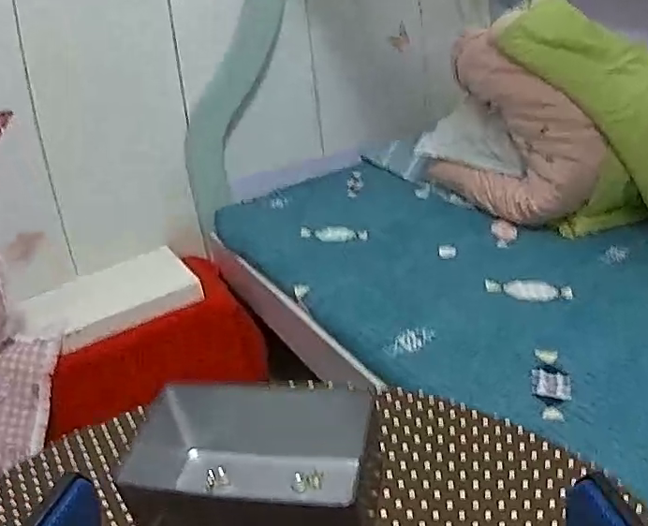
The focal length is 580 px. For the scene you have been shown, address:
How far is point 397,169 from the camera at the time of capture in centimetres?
171.8

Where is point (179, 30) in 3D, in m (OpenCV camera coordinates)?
(-0.382, -0.625, 1.423)

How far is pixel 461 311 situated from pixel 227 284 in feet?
2.479

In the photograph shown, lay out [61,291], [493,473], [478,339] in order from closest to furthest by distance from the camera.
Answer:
[493,473] < [478,339] < [61,291]

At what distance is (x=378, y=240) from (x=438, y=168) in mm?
321

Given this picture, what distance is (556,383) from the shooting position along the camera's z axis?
2.712 feet

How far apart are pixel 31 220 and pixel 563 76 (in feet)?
4.485

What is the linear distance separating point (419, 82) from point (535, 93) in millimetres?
657

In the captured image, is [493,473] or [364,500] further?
[493,473]

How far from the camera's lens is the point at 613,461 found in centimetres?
66.5

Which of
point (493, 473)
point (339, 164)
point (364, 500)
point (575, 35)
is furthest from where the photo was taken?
point (339, 164)

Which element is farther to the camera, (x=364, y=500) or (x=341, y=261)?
(x=341, y=261)

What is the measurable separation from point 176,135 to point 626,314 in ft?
3.923

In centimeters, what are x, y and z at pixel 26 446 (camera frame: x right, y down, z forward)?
(-63.8, 37.9, 107.2)

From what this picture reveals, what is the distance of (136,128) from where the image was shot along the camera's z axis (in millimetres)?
1462

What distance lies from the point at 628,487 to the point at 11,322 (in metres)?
1.260

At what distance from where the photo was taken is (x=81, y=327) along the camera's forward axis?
124.2 centimetres

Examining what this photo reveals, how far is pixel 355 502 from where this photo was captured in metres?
0.275

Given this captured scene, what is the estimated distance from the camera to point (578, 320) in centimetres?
96.4

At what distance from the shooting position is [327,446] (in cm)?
37.8

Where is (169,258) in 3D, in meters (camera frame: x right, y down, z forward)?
(-0.408, -0.015, 1.501)

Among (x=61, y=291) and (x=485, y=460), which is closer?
(x=485, y=460)

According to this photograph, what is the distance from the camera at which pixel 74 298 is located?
4.543ft
